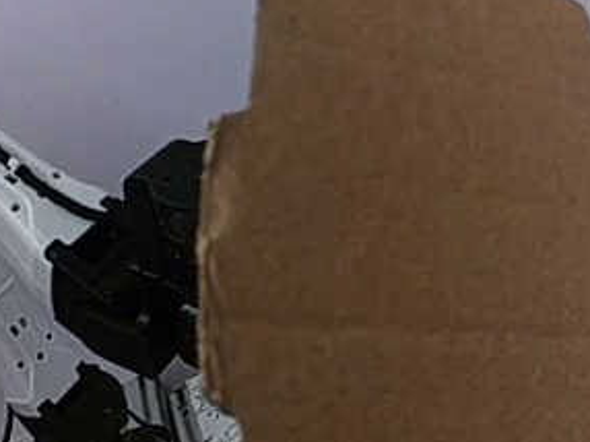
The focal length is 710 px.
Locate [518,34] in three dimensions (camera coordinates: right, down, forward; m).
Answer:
(0.028, -0.024, 0.085)

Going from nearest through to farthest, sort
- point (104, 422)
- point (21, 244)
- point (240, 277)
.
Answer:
point (240, 277), point (21, 244), point (104, 422)

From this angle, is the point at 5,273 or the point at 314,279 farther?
the point at 5,273

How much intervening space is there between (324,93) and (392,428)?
0.034m

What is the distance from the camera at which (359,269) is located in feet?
0.220

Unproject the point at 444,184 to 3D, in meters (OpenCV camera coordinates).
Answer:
(0.016, -0.004, 0.073)

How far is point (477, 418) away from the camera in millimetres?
64

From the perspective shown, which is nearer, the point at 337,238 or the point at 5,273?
the point at 337,238

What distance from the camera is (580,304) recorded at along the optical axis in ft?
0.239

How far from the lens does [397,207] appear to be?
7.0cm

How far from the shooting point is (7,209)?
1.227 ft

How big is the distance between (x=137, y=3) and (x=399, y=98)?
67.9cm

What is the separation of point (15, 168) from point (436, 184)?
1.193 ft

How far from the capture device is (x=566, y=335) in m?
0.071

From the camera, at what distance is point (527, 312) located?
0.231ft

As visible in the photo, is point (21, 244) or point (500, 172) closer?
point (500, 172)

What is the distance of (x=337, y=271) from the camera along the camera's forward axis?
6.6 centimetres

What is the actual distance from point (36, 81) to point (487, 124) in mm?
688

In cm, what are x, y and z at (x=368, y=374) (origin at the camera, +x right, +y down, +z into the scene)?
(0.7, 1.4, 6.3)

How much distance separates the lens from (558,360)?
0.228ft

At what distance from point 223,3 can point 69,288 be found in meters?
0.451

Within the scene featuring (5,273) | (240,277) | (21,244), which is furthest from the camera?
(5,273)

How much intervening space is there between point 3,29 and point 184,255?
1.579 ft
